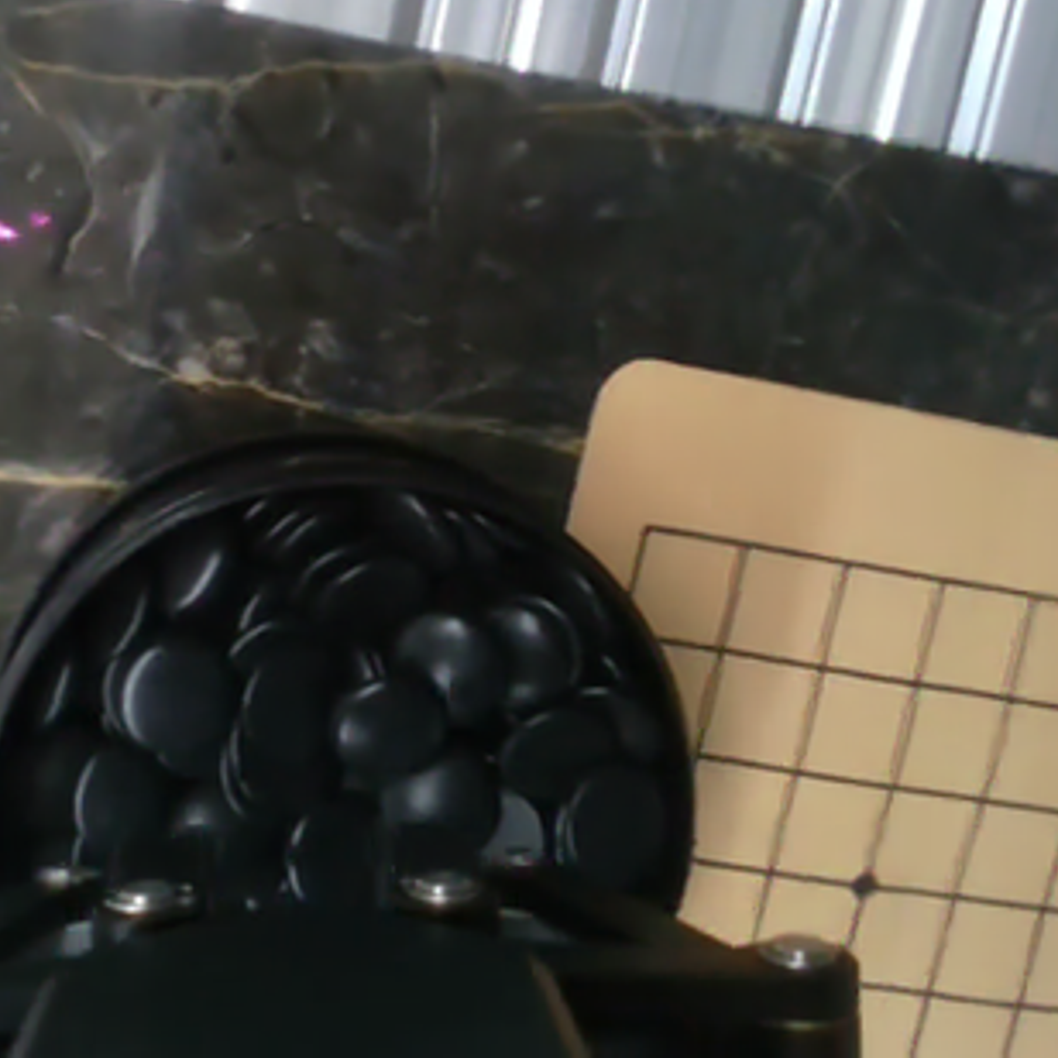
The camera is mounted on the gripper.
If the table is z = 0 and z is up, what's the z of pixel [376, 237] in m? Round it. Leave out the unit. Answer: 0.00
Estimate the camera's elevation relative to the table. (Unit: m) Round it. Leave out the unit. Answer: 0.31
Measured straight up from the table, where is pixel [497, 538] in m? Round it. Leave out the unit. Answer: 0.05
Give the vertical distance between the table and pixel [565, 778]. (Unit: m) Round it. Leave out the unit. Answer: 0.05
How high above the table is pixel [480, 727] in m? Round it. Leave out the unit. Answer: 0.04
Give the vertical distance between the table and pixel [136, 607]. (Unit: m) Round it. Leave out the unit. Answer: 0.05
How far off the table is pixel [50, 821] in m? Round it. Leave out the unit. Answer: 0.04
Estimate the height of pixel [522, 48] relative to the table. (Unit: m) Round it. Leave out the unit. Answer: 0.00
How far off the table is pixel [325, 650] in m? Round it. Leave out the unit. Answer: 0.05
